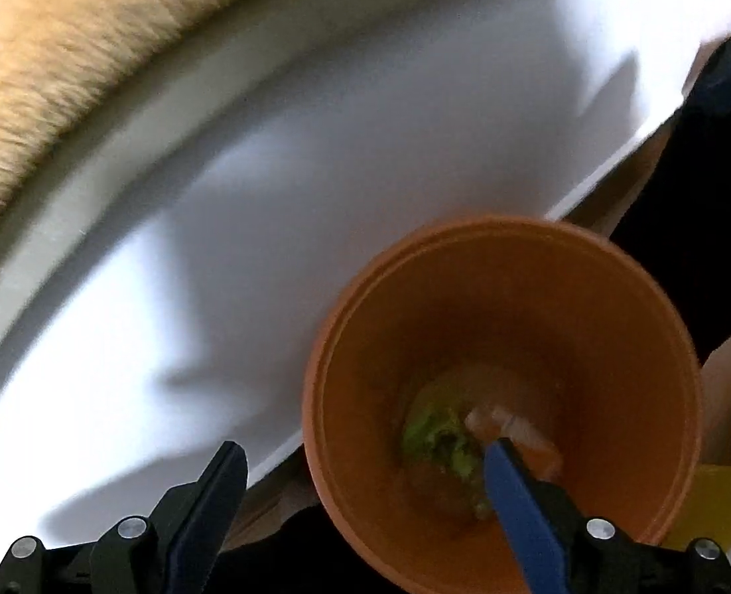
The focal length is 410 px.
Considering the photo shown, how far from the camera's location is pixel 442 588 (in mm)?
166

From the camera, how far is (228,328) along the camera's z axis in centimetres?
20.1

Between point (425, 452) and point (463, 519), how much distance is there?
8.0 centimetres

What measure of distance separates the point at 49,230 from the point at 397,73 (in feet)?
0.468

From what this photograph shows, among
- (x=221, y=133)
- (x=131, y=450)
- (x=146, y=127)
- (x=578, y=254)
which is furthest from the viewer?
(x=578, y=254)

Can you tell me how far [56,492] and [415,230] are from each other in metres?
0.276

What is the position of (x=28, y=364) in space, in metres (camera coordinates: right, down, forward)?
(-0.132, 0.021, 0.118)

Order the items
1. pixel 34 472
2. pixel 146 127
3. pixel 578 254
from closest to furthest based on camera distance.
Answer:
pixel 146 127 < pixel 34 472 < pixel 578 254

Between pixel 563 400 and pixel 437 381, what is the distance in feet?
0.440

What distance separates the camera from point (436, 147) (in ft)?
0.699

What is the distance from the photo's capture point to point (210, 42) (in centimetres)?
7.0

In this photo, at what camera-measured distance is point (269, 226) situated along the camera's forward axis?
0.574 ft

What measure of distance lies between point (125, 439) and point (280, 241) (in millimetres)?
143

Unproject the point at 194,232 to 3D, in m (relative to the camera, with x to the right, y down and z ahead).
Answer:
(-0.066, -0.026, 0.147)

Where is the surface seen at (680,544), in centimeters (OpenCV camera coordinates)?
(23.1, 16.9, 18.6)

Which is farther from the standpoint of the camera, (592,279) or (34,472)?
(592,279)

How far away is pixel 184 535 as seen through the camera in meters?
0.066

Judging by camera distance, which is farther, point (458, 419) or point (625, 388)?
point (458, 419)

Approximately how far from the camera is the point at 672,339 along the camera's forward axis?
0.199m

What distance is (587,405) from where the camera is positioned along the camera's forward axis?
332 mm

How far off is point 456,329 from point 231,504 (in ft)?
0.996

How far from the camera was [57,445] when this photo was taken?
5.99 inches
